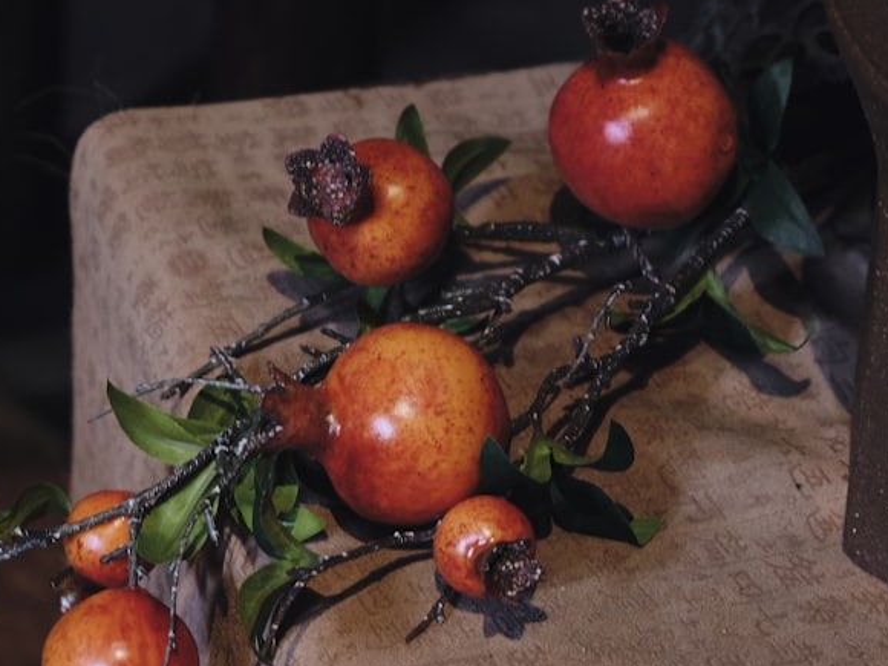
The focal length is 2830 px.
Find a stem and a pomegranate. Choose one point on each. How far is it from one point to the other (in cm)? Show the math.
Stem: at (645, 322), depth: about 105.5 cm
Pomegranate: at (397, 421), depth: about 95.4 cm
Difference across the image: about 9.9 cm
Depth difference = 105.5 - 95.4 = 10.1 cm
Straight-line distance = sqrt(difference across the image^2 + depth difference^2) = sqrt(9.9^2 + 10.1^2) = 14.1 cm
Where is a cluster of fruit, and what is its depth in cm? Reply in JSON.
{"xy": [398, 375], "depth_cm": 95.6}
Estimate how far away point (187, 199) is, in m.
1.165
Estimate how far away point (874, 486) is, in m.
1.006
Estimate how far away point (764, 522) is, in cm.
102.6
